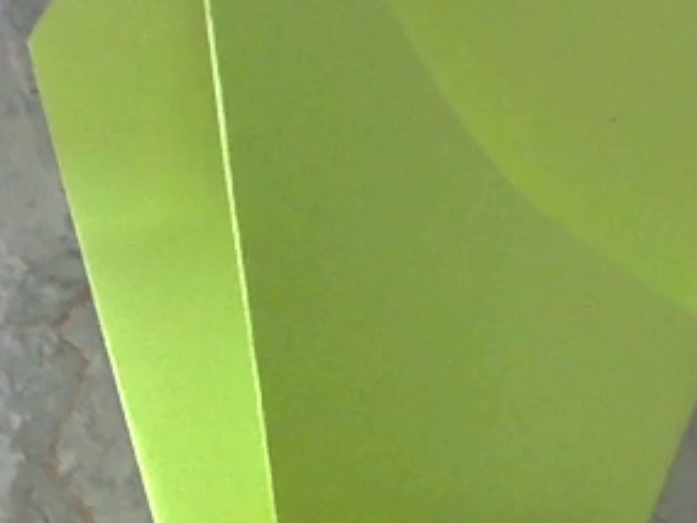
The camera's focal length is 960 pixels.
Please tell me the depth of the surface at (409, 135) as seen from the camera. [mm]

approximately 115 mm

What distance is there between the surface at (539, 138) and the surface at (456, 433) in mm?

approximately 39 mm

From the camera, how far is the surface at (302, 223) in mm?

approximately 112 mm

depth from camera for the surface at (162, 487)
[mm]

approximately 111 mm

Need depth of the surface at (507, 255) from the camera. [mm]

approximately 112 mm

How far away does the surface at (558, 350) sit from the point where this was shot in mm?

approximately 109 mm

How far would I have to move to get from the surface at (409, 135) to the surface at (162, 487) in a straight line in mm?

approximately 50 mm

